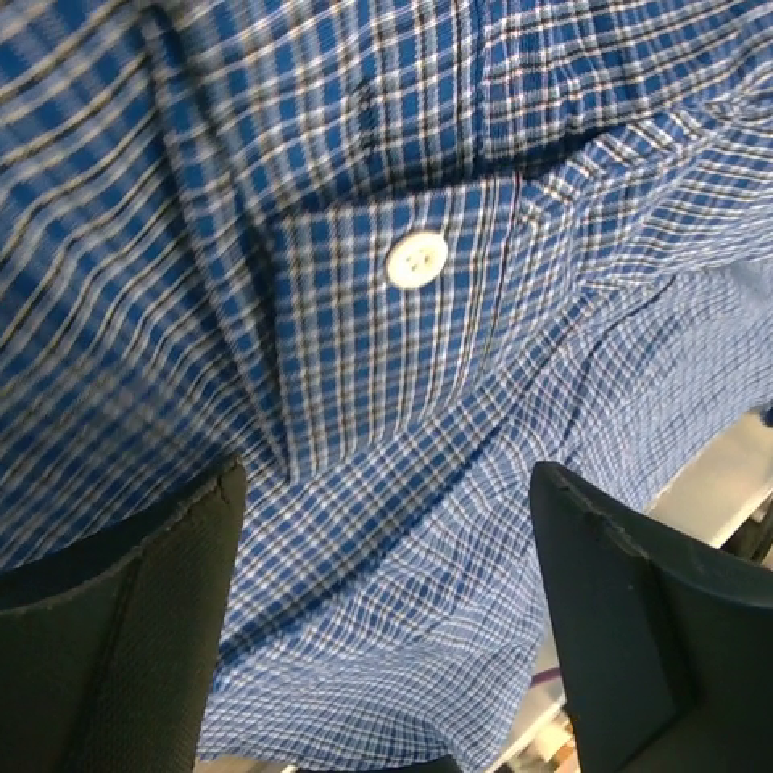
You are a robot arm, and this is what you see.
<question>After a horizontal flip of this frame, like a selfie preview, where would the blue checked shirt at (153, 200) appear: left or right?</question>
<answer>right</answer>
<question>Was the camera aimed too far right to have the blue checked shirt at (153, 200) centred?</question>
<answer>yes</answer>
